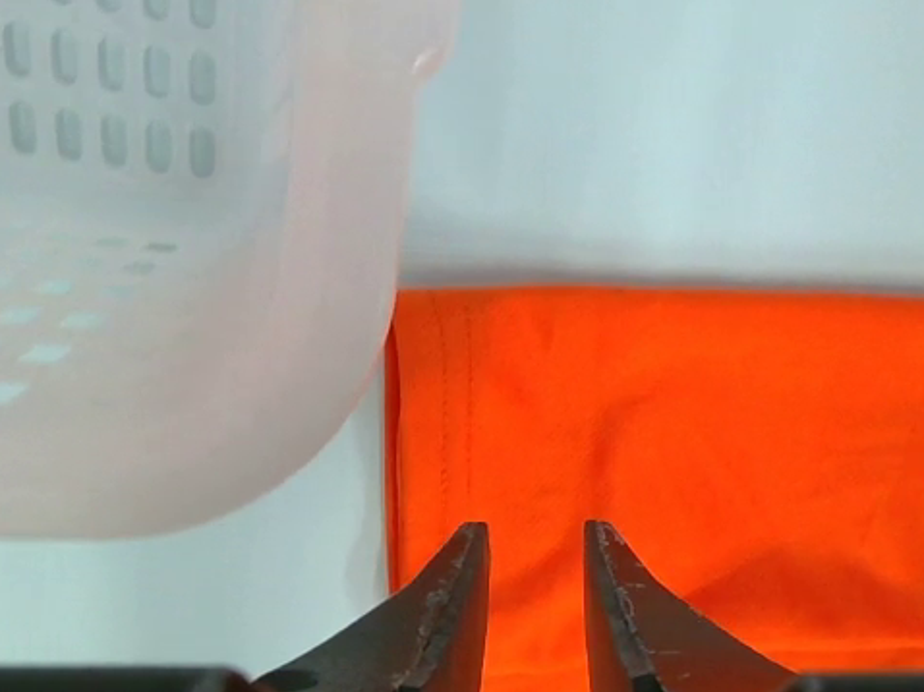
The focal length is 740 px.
how much further forward from fingertips to the cloth at (872, 482)
Use cm. Answer in a sentence. -> Along the tool axis, the cloth at (872, 482) sits beyond the tool tip by 5.6 centimetres.
Relative to the TCP, is the cloth at (872, 482) off to the right? -> Yes
